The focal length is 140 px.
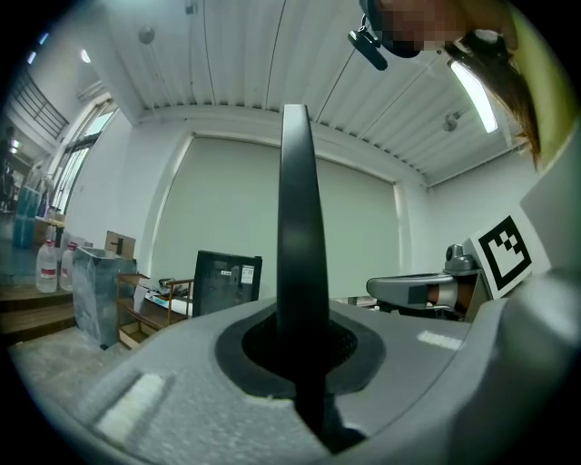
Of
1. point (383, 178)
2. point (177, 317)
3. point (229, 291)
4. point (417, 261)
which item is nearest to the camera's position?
point (229, 291)

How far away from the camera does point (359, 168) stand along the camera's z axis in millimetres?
2035

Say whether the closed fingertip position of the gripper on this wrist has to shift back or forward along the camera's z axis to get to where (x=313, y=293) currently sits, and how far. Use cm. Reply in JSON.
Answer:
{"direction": "back", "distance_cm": 4.2}

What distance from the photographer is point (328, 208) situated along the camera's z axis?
1.769 m

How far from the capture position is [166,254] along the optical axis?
3.971 ft

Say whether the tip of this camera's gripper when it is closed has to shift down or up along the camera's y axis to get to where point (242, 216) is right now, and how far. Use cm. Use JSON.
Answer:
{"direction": "up", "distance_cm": 20.3}

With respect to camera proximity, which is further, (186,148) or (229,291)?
(186,148)

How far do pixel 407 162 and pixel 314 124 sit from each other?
1901mm

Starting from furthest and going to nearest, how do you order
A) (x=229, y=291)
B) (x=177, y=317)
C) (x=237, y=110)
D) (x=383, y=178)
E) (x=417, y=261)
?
1. (x=383, y=178)
2. (x=417, y=261)
3. (x=237, y=110)
4. (x=177, y=317)
5. (x=229, y=291)

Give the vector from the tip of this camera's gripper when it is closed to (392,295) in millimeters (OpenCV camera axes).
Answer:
(104, 21, 15)

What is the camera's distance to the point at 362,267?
173.1 centimetres

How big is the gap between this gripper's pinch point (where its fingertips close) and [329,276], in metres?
1.638

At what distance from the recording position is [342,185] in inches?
74.91

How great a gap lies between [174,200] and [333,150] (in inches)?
87.55

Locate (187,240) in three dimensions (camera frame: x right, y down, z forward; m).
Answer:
(-1.171, 0.116, 1.303)

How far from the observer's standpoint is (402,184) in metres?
2.070

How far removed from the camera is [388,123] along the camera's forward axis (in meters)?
1.389

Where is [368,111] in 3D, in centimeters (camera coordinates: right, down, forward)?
(98.1, -155.0, 131.9)

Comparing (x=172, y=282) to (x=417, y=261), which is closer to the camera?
(x=172, y=282)

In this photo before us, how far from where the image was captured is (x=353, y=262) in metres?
1.710

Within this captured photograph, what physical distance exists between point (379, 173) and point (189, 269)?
10.183 feet

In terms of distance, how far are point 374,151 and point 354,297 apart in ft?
7.391

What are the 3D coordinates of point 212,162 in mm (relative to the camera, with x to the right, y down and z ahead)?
(-1038, -880, 1527)

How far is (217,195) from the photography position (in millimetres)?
1471

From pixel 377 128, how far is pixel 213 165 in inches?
91.94

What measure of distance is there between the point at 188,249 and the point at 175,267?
0.849 feet
